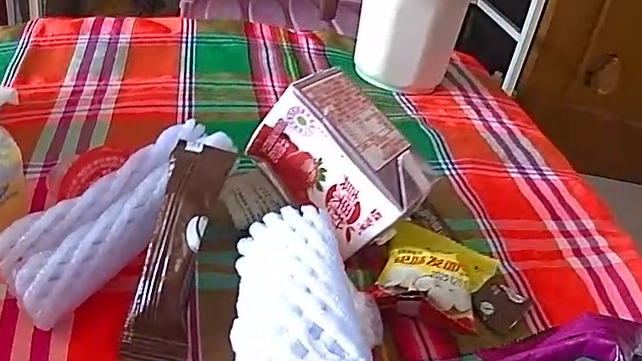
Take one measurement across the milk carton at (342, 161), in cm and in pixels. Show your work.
Real span ≈ 7.1 cm
Opposite edges: (280, 95), (398, 221)
Span in the image = √((398 − 280)² + (221 − 95)²) = 173 px
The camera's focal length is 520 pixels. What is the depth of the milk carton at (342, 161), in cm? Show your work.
Distance from the camera = focal length × real span ÷ span in the image = 520 × 7.1 ÷ 173 = 21.3 cm
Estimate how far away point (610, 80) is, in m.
1.160
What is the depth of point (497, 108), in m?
0.394
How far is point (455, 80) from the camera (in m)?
0.414
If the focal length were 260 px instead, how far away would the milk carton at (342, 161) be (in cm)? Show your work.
Distance from the camera = focal length × real span ÷ span in the image = 260 × 7.1 ÷ 173 = 10.7 cm
